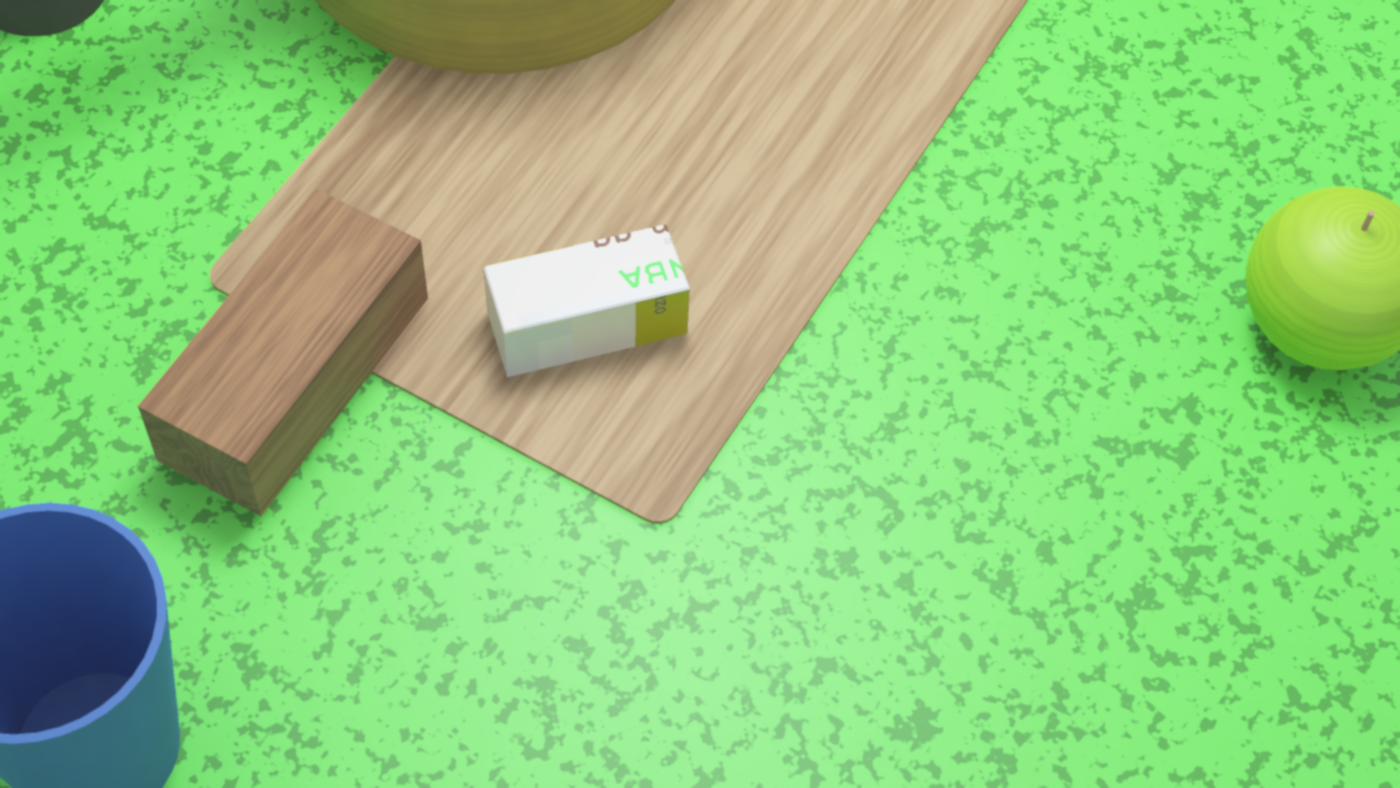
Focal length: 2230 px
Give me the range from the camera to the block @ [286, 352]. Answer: 33.2 inches
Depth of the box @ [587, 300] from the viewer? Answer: 34.2 inches
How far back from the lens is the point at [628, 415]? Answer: 34.6 inches
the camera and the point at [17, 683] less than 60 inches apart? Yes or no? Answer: yes
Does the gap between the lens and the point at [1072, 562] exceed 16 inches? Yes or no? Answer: yes
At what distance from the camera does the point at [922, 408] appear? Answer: 35.0 inches
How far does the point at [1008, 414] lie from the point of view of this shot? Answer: 35.0 inches
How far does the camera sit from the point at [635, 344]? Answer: 35.2 inches
